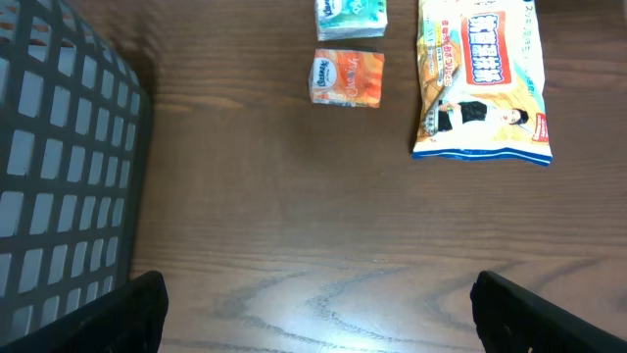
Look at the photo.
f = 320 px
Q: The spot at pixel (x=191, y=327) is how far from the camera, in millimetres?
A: 330
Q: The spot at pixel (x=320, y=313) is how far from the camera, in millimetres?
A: 326
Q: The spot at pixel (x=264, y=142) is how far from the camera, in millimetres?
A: 349
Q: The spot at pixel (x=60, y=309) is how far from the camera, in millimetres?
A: 225
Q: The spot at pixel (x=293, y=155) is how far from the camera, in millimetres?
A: 346
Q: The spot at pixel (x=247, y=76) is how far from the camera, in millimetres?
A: 358
